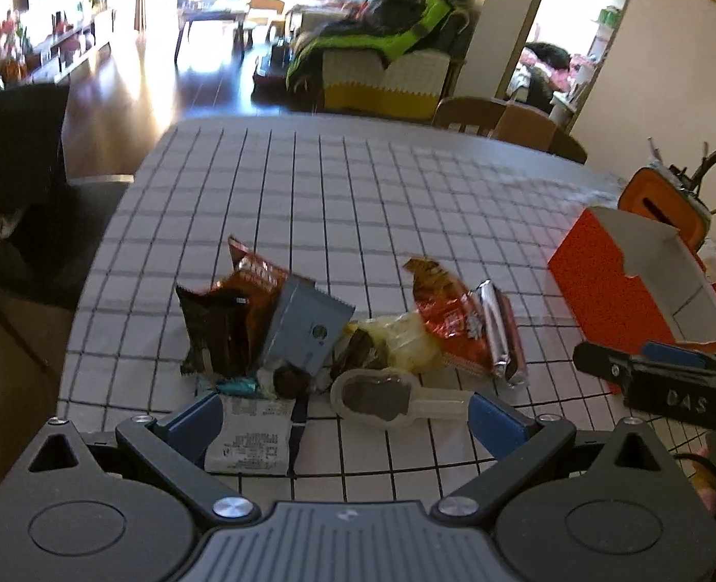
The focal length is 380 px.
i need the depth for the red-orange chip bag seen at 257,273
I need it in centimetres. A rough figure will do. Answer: 31 cm
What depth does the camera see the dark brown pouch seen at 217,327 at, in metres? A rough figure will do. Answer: 0.27 m
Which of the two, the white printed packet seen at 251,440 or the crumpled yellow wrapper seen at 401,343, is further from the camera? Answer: The crumpled yellow wrapper
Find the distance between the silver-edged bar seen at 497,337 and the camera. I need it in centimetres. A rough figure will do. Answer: 34 cm
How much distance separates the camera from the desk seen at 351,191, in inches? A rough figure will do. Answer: 20 in
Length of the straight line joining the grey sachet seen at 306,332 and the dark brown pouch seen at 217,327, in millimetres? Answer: 71 mm
